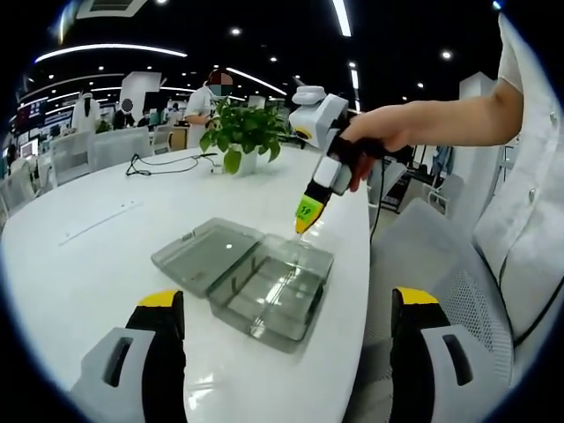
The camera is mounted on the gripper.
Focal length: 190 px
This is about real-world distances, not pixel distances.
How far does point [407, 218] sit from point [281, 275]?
Around 279 mm.
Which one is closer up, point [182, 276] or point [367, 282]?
Looks like point [182, 276].
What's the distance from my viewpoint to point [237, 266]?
232 mm from the camera.
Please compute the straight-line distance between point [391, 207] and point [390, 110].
Somewhere around 3170 mm.
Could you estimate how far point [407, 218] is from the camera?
About 328 mm from the camera.
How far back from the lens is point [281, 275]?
Close to 280 mm.
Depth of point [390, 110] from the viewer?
The depth is 176 mm.
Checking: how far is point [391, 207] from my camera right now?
2849 mm.
